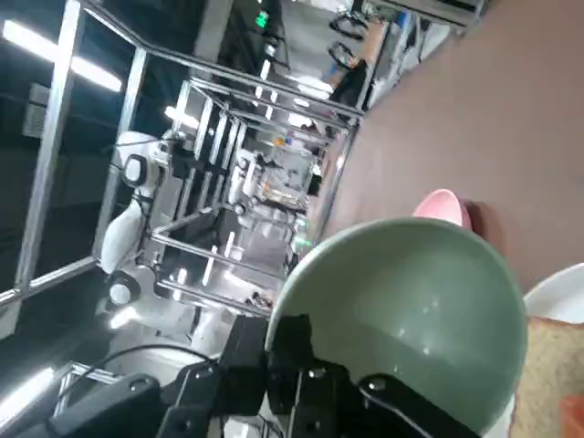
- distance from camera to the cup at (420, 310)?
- About 172 millimetres.
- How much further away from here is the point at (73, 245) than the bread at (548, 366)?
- About 3791 millimetres.
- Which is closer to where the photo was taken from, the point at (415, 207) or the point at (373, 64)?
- The point at (415, 207).
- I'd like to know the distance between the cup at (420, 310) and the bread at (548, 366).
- About 112 millimetres.
